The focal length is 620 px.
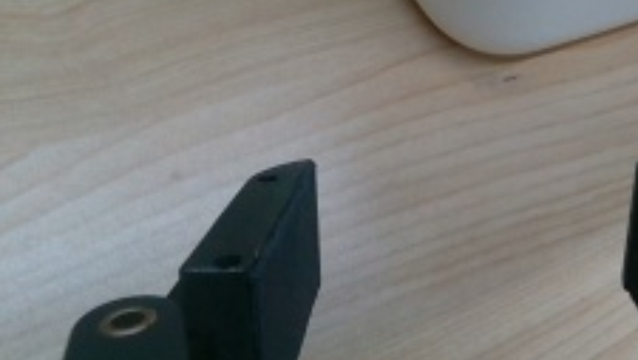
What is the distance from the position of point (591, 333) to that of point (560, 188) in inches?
1.88

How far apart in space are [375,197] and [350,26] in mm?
66

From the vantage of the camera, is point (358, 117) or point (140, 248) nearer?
point (140, 248)

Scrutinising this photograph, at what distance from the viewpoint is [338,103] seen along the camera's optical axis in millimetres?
204

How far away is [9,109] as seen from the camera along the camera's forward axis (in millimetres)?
195

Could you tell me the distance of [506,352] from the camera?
170mm

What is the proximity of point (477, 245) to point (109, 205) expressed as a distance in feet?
0.353

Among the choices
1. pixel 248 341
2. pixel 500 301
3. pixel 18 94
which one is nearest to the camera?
pixel 248 341

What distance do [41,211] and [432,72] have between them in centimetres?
12.7

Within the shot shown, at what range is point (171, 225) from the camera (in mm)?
182

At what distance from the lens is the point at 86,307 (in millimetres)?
172

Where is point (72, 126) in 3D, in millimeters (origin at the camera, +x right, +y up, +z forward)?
(-71, 16, 194)

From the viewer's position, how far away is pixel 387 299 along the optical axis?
0.176 m

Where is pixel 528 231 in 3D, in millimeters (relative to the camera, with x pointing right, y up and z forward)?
(66, -16, 187)

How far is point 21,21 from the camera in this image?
0.209 m

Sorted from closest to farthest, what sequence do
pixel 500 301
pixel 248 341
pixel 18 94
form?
pixel 248 341 → pixel 500 301 → pixel 18 94

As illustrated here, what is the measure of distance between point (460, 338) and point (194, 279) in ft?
0.379

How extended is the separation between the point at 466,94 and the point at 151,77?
0.337 ft

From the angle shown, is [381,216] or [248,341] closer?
[248,341]

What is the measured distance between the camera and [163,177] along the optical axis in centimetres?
18.9

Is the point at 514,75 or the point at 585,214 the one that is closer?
the point at 585,214

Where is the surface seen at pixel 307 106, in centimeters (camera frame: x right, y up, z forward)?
(-0.3, 2.4, 20.2)

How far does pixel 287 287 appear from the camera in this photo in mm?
89
